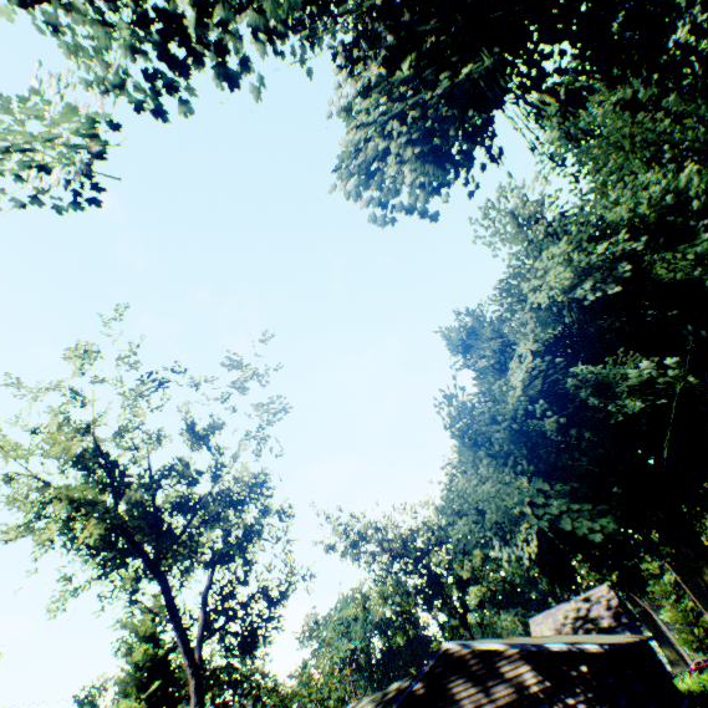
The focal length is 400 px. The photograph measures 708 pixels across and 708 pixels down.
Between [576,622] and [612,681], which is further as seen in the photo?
[576,622]

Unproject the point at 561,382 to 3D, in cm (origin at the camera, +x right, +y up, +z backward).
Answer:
(971, -140, -1877)

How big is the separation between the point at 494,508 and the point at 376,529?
852 inches

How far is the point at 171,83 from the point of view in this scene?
288 inches

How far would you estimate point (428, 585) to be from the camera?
42.1 meters

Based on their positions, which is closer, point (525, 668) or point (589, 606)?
point (525, 668)

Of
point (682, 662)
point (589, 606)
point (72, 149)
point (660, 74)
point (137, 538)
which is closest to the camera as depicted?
point (660, 74)

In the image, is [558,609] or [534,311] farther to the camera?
[558,609]

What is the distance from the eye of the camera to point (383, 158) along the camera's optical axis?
6173 mm

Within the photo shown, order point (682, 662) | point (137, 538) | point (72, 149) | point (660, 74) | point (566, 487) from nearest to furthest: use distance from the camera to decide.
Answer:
point (660, 74) → point (72, 149) → point (137, 538) → point (566, 487) → point (682, 662)

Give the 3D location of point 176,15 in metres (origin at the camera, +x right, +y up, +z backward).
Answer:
(-3.16, 5.97, -7.29)

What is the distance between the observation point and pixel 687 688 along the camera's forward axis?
28909 millimetres

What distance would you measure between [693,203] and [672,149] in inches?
93.5

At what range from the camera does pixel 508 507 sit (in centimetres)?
2298

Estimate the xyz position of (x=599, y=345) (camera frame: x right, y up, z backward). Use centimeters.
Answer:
(1170, 35, -1929)

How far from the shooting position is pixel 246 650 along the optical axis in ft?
62.0

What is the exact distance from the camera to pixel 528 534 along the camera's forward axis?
22.8 m

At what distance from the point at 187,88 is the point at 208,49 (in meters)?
2.32

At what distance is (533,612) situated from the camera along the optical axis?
255 feet

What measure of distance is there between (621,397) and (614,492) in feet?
18.4

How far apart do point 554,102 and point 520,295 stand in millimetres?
12811

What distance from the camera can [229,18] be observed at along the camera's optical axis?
7071 mm

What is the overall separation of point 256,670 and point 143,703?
92.1 feet
